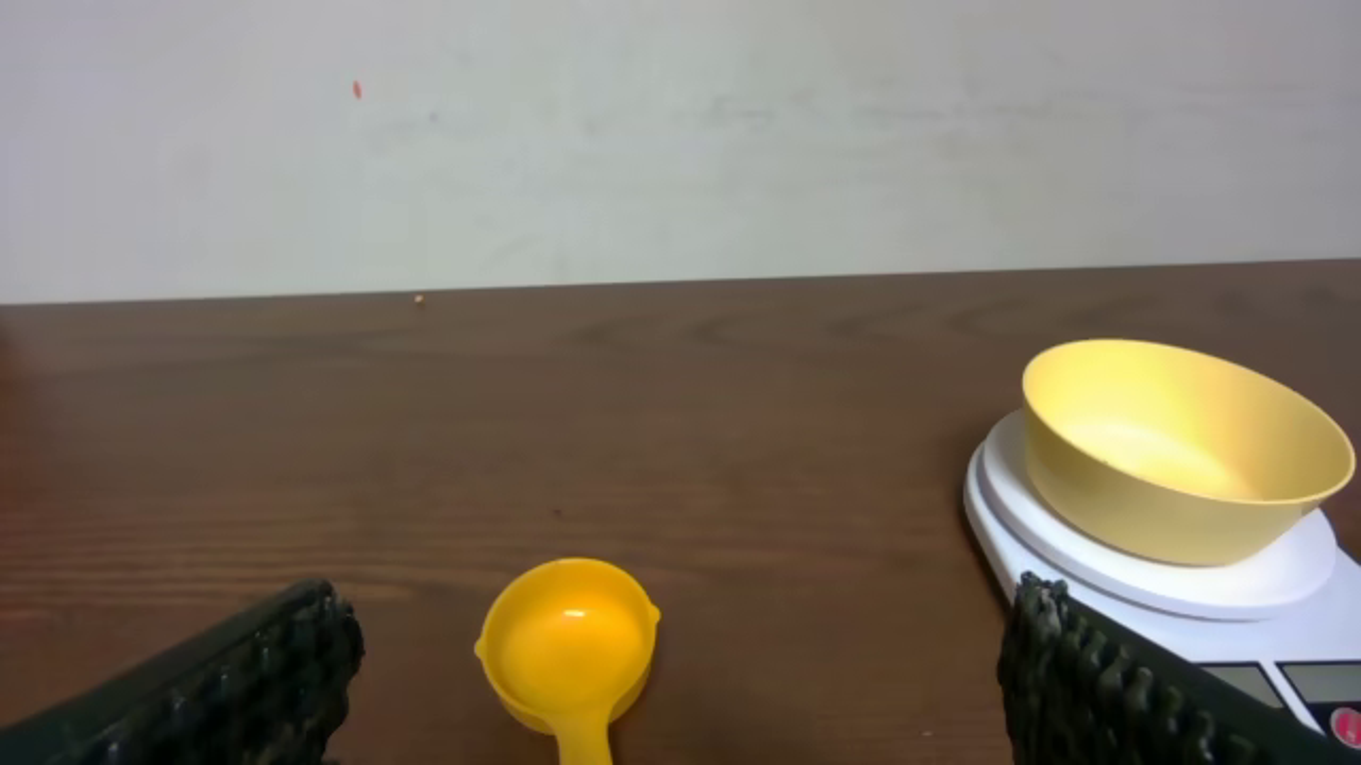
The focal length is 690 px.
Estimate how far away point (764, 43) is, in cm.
51.6
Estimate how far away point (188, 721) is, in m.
0.067
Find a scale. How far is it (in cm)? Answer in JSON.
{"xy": [1255, 617], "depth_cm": 26.5}
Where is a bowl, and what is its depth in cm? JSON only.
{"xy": [1183, 455], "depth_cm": 32.3}
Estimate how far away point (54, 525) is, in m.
0.350
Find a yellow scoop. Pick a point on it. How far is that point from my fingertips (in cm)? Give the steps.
Where the fingertips would meet: pixel (678, 628), depth ≈ 9.5 cm
Yellow scoop: pixel (568, 630), depth ≈ 28.2 cm
Ahead = object depth - fingertip depth = 28.2 - 9.5 = 18.7 cm
Right of the fingertips ≈ -4.7 cm
Down from the fingertips ≈ 6.7 cm
Total distance = √(ahead² + right² + down²) = √(18.7² + (-4.7)² + 6.7²) = 20.4 cm
